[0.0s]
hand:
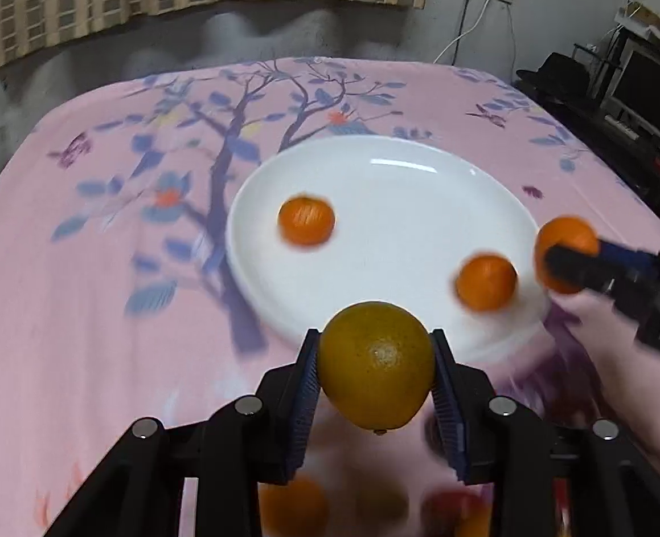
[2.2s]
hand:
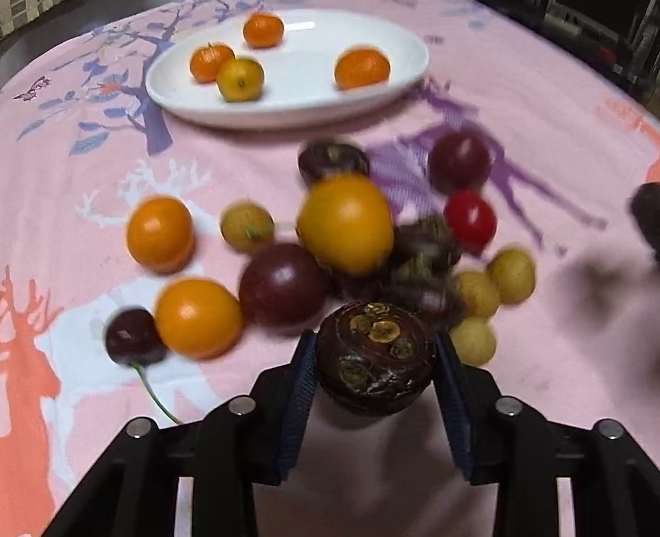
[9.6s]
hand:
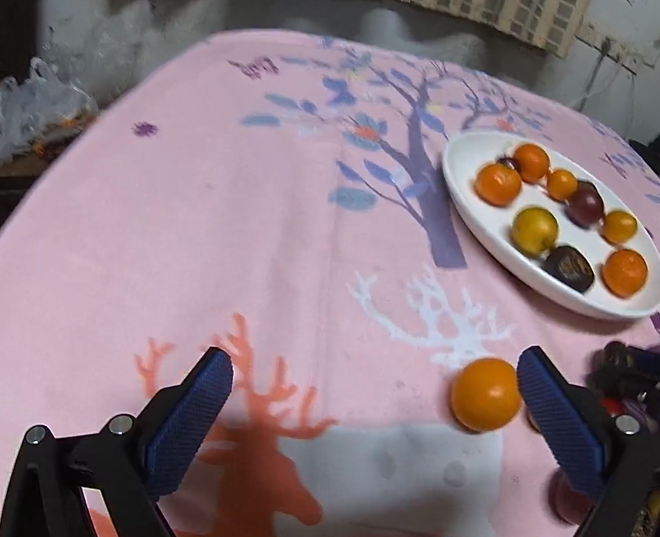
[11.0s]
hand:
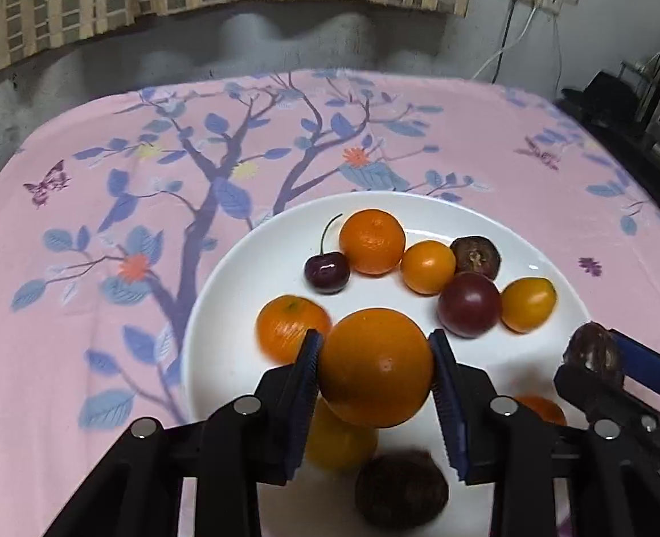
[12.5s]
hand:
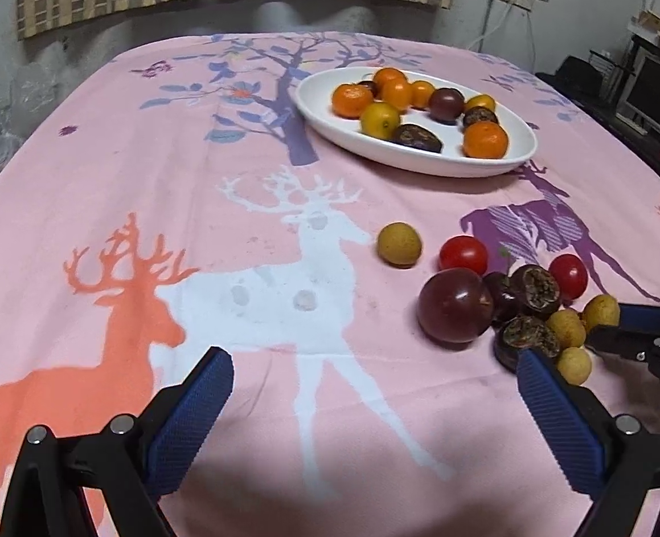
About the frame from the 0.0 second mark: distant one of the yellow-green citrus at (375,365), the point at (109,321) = the point at (109,321)
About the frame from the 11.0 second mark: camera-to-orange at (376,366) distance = 9.7 centimeters
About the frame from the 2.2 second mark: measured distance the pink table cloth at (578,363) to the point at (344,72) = 25.1 centimeters
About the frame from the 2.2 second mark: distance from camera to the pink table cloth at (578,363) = 13.8 centimeters
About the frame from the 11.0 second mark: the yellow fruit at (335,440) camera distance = 14.1 centimeters
